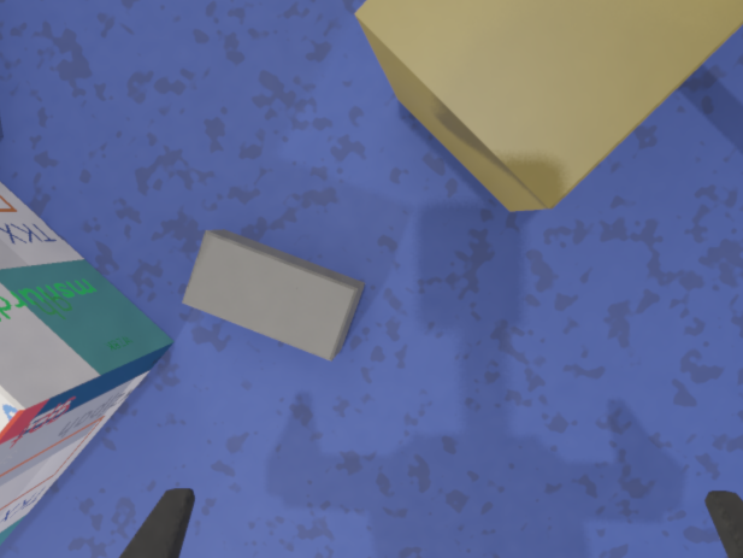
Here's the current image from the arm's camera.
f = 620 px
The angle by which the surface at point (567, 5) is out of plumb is 90°.
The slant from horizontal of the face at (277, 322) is 0°.
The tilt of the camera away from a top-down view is 10°.
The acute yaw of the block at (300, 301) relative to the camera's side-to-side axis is 20°.
